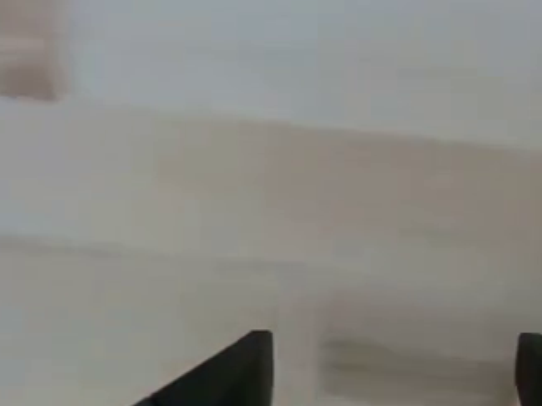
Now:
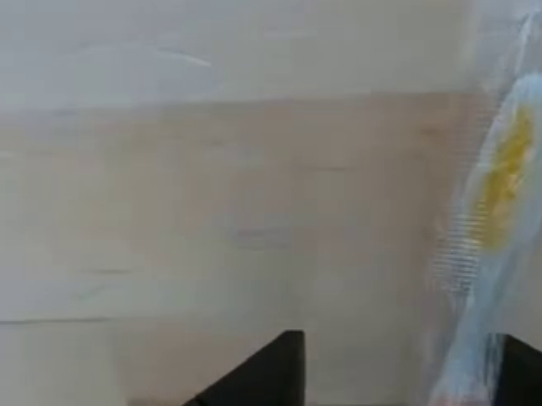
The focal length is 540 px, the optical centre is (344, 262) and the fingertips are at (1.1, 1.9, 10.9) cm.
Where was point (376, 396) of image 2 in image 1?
[500, 357]
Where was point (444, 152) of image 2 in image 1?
out of view
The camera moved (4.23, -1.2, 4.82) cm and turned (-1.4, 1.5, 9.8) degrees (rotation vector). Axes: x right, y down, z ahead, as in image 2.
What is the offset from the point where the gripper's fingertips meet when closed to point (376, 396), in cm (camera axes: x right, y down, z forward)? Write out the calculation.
In image 1: (500, 357)
Lens distortion: small
With the camera's turn undone = (500, 357) rotated by (1.4, -1.5, -9.8) degrees = (497, 316)
Shift in x = 497 − 376 = 121 px
Pixels from centre = 497 − 344 = 153 px
Depth = (focal length × move right − pixels from centre × move ahead) / shift = (540 × 4.23 − 153 × 4.82) / 121 = (2284.2 − 737.46) / 121 = 1546.74 / 121 = 12.8 cm
Right of the camera = (x − centre x) × depth / focal length = (376 − 344) × 12.8 / 540 = 0.8 cm
Down from the camera = (y − centre y) × depth / focal length = (396 − 262) × 12.8 / 540 = 3.2 cm
Offset = (right, down, depth) − fingertips = (0.8, 3.2, 12.8) − (1.1, 1.9, 10.9) = (-0.3, 1.3, 1.9) cm
If I closed now, would that point be between the fingertips? no
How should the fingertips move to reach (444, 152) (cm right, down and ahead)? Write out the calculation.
In image 1: out of view, so can't triangulate
Depth ≈ 10.3 cm
Right of the camera = (x − centre x) × depth / focal length = (444 − 344) × 10.3 / 540 = 1.9 cm
Down from the camera = (y − centre y) × depth / focal length = (152 − 262) × 10.3 / 540 = -2.1 cm
Offset = (right, down, depth) − fingertips = (1.9, -2.1, 10.3) − (1.1, 1.9, 10.9) = (0.8, -4.0, -0.6) cm
If I closed now, would that point be between the fingertips? no
